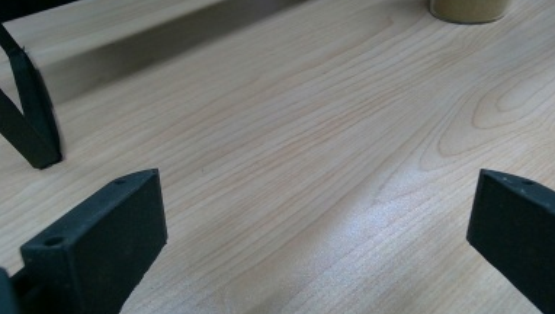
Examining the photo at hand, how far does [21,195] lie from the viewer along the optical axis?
229 mm

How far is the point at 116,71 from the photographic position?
353 mm

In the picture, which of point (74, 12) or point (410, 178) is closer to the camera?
point (410, 178)

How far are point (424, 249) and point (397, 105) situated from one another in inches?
5.11

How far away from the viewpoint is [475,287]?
0.489ft

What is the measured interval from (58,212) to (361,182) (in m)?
0.203

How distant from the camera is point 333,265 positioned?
0.545 ft

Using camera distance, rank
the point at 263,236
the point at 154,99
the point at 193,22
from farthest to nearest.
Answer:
the point at 193,22, the point at 154,99, the point at 263,236

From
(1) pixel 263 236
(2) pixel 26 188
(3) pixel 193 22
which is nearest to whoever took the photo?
(1) pixel 263 236

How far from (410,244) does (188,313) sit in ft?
0.398

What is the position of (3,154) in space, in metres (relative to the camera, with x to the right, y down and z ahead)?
(-0.229, -0.002, 0.267)

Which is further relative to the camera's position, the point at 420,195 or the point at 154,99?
the point at 154,99

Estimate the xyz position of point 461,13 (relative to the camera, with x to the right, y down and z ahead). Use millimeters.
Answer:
(199, -155, 338)

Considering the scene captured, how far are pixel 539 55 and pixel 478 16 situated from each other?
8.2 centimetres

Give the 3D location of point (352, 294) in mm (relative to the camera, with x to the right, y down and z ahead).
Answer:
(37, 68, 154)

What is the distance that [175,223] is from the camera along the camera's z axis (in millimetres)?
198

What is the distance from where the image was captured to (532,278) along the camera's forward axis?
0.240 feet

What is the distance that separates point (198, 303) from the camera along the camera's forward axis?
160 mm

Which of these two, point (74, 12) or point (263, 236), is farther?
point (74, 12)

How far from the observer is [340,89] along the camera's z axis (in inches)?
11.06

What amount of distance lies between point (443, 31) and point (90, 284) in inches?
15.05

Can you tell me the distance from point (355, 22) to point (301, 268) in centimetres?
31.3

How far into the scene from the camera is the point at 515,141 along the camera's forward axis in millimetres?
213
